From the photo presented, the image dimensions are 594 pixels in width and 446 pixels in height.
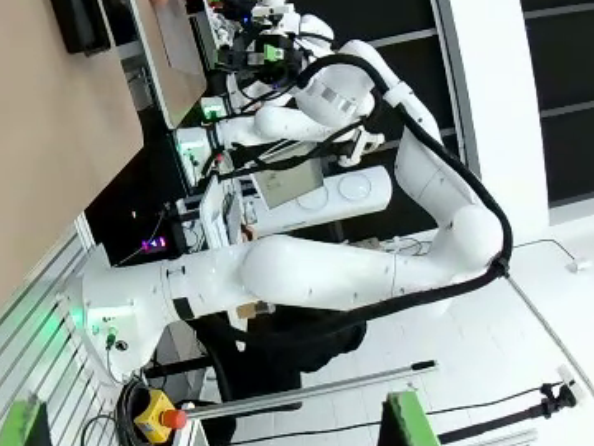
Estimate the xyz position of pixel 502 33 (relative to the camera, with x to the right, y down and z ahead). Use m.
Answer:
(1.694, -1.521, 4.509)

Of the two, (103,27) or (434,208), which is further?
(434,208)

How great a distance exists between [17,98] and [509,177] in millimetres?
4871

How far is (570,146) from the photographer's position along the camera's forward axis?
505.4cm

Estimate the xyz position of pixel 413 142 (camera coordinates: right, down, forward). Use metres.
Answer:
(0.210, -0.143, 1.055)

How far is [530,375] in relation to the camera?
3599 millimetres

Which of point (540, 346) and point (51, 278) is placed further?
point (540, 346)

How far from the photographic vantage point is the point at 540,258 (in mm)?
4754

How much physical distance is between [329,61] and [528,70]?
13.661ft

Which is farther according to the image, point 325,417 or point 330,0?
point 330,0

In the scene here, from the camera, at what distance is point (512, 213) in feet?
16.63

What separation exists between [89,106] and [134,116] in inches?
8.76

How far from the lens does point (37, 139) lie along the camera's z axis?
627 millimetres

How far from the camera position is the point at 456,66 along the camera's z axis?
4.69m

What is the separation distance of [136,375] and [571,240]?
465.2 centimetres

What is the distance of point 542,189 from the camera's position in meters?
5.01

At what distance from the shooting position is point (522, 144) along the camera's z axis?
4860 mm

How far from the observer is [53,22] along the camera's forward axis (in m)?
0.74

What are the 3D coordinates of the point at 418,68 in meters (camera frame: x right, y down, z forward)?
(1.032, -1.283, 4.834)

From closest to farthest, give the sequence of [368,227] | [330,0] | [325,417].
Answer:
[325,417] → [330,0] → [368,227]

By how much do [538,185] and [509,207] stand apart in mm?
335

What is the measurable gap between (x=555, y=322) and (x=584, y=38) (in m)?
2.51

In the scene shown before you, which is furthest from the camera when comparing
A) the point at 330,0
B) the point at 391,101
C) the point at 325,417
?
the point at 330,0
